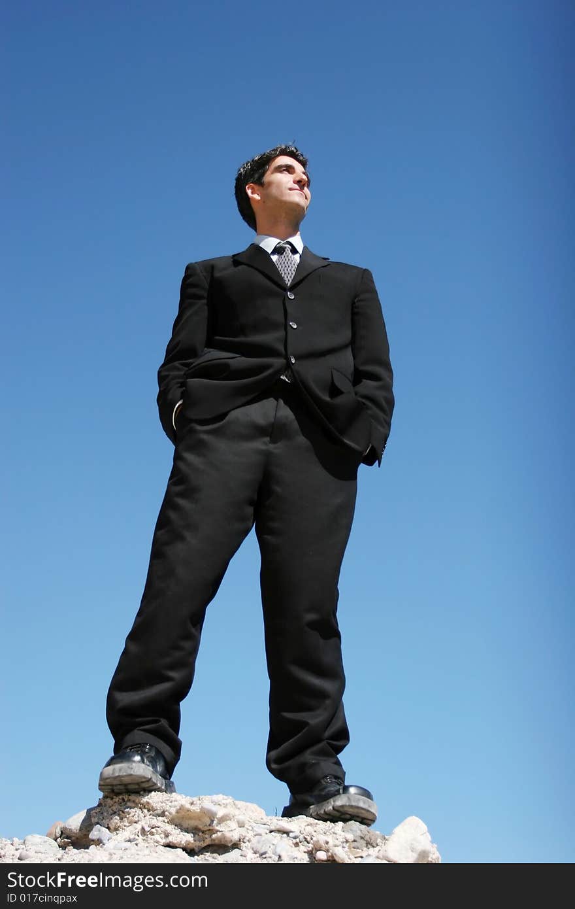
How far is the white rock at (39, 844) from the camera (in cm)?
397.7
